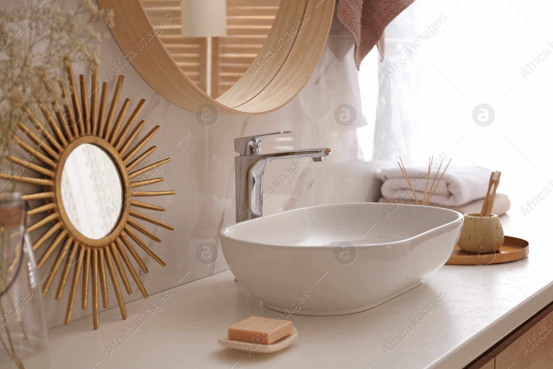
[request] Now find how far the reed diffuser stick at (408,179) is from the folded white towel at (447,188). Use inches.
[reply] approximately 4.2 inches
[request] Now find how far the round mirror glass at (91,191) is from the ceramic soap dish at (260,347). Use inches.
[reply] approximately 15.4 inches
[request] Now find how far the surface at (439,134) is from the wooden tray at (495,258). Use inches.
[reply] approximately 31.2 inches
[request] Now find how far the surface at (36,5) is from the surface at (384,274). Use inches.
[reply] approximately 28.1 inches
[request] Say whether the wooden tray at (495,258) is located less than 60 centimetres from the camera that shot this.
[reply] nope
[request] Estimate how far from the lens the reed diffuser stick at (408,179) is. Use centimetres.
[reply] approximately 192.1 centimetres
